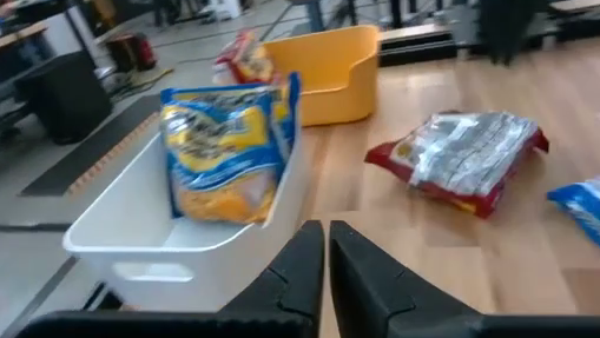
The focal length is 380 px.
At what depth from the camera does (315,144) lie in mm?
447

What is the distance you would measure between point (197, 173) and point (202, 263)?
112 mm

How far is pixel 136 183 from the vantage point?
328 mm

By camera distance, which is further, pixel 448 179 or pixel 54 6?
pixel 54 6

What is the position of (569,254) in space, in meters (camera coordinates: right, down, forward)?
(0.179, 0.057, 0.252)

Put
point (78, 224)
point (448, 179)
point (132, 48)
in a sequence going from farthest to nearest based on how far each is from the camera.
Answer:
point (132, 48), point (448, 179), point (78, 224)

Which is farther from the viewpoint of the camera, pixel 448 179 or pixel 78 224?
pixel 448 179

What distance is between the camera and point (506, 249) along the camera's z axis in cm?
26.8

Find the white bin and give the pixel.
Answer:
[127,240]

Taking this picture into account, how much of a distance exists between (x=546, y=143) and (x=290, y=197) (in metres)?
0.227

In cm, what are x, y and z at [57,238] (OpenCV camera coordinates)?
(-126.5, 36.2, 195.0)

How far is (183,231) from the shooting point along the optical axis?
36.0cm

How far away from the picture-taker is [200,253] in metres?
0.218

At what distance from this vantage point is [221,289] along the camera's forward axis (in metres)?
0.239

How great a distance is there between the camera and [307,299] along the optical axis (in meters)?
0.062

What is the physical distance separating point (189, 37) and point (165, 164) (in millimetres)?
5287

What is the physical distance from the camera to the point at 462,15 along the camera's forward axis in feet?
2.062

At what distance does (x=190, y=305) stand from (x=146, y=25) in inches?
236.64
